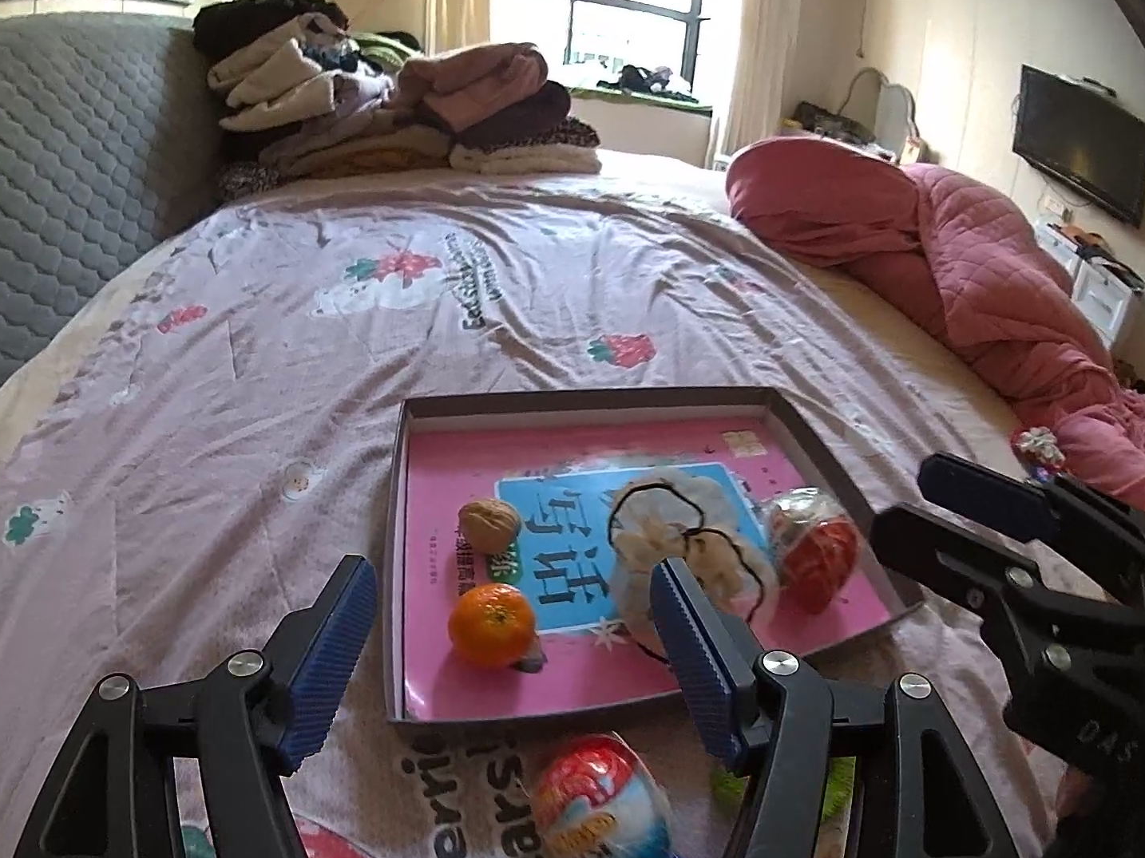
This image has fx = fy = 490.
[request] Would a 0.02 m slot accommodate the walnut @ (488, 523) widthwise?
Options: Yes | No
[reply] No
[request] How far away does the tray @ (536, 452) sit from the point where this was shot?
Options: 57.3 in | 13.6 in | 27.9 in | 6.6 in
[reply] 13.6 in
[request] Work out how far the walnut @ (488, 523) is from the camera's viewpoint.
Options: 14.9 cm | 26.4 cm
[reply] 26.4 cm
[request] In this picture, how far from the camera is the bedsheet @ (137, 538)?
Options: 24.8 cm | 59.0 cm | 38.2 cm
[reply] 24.8 cm
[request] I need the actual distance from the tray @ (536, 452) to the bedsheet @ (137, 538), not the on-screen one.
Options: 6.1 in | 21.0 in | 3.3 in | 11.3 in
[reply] 11.3 in
